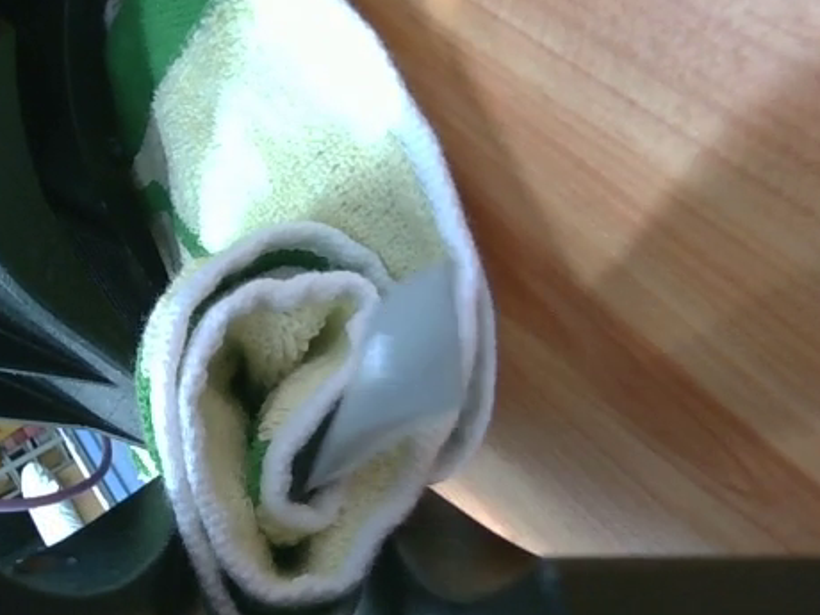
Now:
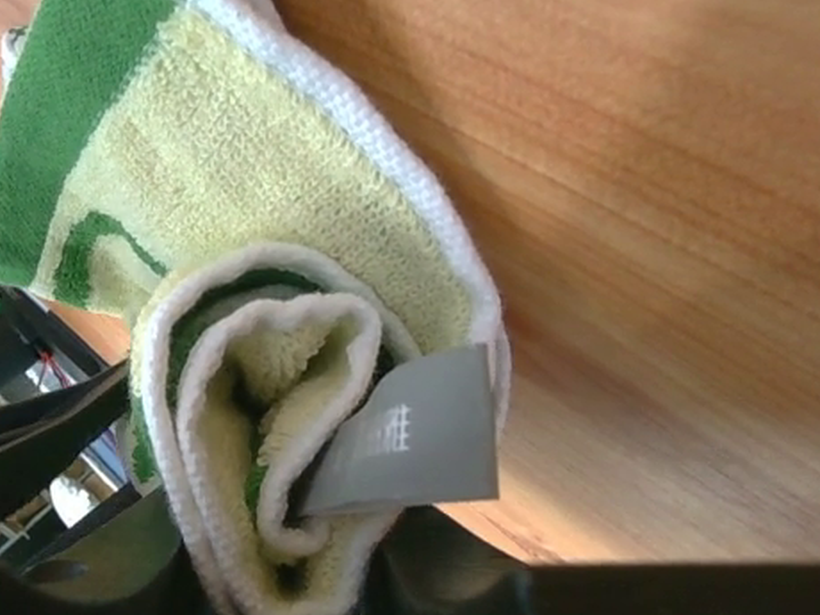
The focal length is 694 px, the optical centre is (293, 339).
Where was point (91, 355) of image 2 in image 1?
hidden
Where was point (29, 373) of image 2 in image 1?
hidden
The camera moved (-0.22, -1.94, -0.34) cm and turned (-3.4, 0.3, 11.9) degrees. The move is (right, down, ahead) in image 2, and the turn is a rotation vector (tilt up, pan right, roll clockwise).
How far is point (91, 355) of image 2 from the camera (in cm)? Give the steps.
In image 1: hidden, so can't triangulate
Estimated depth ≈ 43.2 cm
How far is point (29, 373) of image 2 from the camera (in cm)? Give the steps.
In image 1: hidden, so can't triangulate
Estimated depth ≈ 48.8 cm
